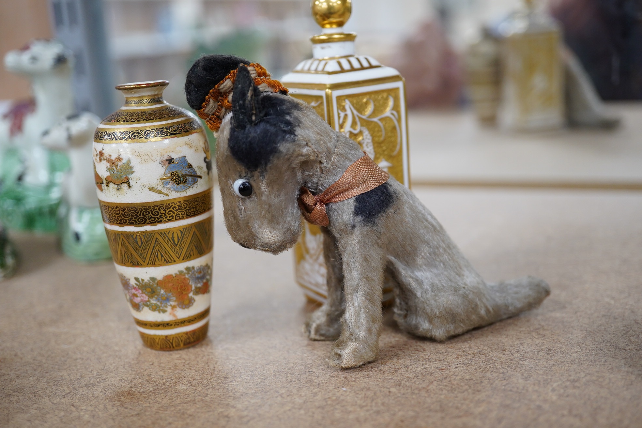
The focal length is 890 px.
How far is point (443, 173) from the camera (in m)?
0.722
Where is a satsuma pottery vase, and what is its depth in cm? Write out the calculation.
Pixel: (157, 213)
Endpoints: (140, 82), (176, 348)
Span in the image = sqrt((176 - 140)**2 + (348 - 82)**2) = 268 px
Real span ~ 12.1 cm
Distance from the camera = focal length * real span / span in the image = 890 * 12.1 / 268 = 40.2 cm
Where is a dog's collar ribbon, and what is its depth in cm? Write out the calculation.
Pixel: (342, 189)
Endpoints: (303, 214), (379, 167)
Span in the image = sqrt((379 - 303)**2 + (214 - 167)**2) = 89 px
Real span ~ 3.8 cm
Distance from the camera = focal length * real span / span in the image = 890 * 3.8 / 89 = 38.0 cm
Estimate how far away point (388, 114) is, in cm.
42.8
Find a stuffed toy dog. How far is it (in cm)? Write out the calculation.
Pixel: (347, 214)
Endpoints: (188, 78), (468, 330)
Span in the image = sqrt((468 - 188)**2 + (330 - 78)**2) = 377 px
Real span ~ 16.2 cm
Distance from the camera = focal length * real span / span in the image = 890 * 16.2 / 377 = 38.2 cm
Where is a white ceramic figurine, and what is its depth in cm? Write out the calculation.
Pixel: (79, 189)
Endpoints: (71, 115), (86, 260)
Span in the image = sqrt((86 - 71)**2 + (260 - 115)**2) = 146 px
Real span ~ 8.9 cm
Distance from the camera = focal length * real span / span in the image = 890 * 8.9 / 146 = 54.3 cm
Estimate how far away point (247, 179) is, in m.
0.370
